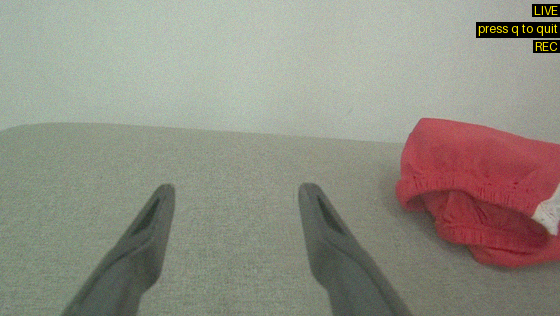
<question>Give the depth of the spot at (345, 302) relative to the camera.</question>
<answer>72 millimetres</answer>
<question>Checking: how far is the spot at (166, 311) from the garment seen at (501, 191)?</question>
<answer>271 millimetres</answer>
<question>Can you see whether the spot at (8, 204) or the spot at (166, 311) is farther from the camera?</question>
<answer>the spot at (8, 204)</answer>
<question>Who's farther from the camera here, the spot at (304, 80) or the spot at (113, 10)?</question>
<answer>the spot at (304, 80)</answer>
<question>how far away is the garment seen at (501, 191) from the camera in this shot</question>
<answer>268 millimetres</answer>
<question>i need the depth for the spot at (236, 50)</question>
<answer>559 millimetres</answer>
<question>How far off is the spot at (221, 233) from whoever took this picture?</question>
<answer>249 millimetres</answer>
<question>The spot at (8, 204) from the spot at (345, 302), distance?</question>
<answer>306 millimetres</answer>
